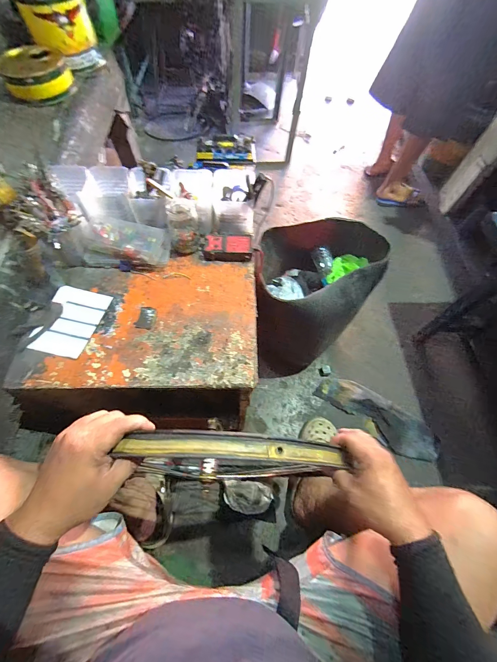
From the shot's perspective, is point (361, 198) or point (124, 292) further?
point (361, 198)

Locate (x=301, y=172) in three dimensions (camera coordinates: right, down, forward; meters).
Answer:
(0.281, -0.843, 1.559)

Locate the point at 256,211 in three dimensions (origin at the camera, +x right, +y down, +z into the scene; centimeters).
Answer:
(3.8, -58.5, 143.1)

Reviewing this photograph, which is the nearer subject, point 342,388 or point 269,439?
point 269,439

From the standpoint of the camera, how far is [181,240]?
0.622 m

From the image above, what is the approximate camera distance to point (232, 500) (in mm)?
832

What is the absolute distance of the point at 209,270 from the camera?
64.4cm

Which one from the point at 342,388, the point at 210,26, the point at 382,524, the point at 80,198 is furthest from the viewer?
the point at 210,26

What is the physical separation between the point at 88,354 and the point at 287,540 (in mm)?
710

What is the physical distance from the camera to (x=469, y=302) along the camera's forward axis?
1005 millimetres

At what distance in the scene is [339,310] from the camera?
2.599 feet

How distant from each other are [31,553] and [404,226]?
5.861ft

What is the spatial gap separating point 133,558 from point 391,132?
1.863 meters

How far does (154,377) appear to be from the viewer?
0.524m

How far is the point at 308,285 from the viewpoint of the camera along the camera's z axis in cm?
95.0

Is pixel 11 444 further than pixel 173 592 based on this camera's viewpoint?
Yes

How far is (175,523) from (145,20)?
7.344 ft

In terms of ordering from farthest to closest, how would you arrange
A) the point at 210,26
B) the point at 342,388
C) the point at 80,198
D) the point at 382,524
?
the point at 210,26 > the point at 342,388 > the point at 80,198 > the point at 382,524

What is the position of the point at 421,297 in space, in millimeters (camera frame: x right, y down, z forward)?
(768, -149, 1299)

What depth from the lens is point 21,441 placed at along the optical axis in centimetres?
55.7

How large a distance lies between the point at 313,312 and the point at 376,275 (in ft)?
0.732

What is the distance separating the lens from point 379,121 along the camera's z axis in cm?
187.8

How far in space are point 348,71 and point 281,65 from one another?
34.75 inches
